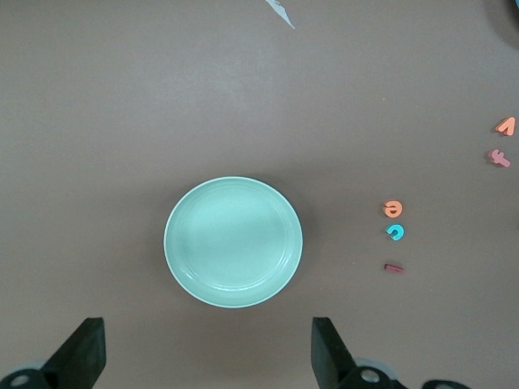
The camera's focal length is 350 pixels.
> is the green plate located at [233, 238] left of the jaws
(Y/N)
N
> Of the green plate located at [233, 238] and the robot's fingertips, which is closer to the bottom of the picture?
the robot's fingertips
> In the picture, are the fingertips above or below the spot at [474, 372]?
above
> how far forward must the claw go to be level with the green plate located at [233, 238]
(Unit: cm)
35.6
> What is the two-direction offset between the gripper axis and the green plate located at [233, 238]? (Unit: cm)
right by 1.3, then down by 3.8
